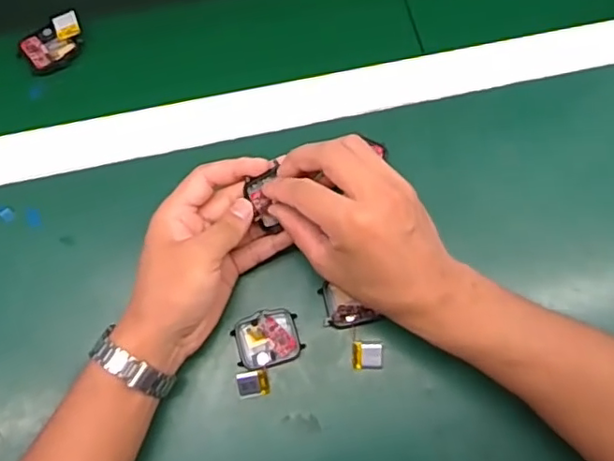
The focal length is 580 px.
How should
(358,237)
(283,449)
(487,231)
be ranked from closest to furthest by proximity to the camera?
(358,237), (283,449), (487,231)

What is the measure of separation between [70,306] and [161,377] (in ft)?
0.377

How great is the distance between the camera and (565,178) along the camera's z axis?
1.527 feet

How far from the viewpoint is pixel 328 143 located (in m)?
0.360

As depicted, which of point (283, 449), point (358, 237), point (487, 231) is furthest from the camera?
point (487, 231)

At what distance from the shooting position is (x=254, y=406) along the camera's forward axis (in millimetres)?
411

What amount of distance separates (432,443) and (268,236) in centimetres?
18.5

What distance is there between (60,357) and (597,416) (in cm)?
36.6

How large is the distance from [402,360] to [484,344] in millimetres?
78

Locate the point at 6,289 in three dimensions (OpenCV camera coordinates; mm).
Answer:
(-222, 44, 430)

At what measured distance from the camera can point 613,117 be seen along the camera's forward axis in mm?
473

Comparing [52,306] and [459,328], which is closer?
[459,328]

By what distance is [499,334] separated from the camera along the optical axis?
35.8cm

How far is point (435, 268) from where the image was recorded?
0.364 meters

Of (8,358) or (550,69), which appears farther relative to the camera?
(550,69)

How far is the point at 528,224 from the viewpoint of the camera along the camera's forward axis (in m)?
0.454

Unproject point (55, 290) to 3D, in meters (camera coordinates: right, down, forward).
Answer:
(-0.189, 0.045, 0.439)

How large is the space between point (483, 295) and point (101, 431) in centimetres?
24.8

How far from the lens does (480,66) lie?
1.649 feet

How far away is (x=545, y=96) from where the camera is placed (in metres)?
0.480

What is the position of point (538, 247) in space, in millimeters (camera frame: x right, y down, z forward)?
(178, 13, 449)

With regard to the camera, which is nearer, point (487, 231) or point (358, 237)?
point (358, 237)

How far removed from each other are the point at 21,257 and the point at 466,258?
1.112 feet
